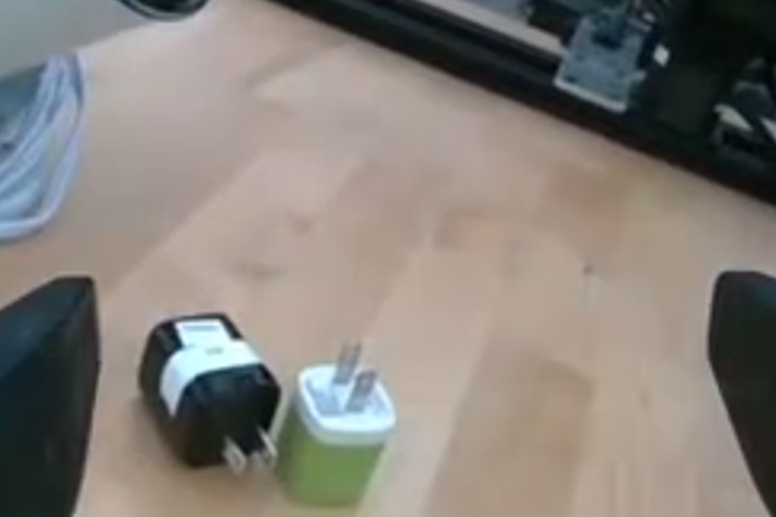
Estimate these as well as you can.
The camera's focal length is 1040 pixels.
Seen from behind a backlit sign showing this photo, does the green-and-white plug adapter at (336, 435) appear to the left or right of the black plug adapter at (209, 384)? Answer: left
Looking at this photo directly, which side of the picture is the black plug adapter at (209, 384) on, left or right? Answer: left
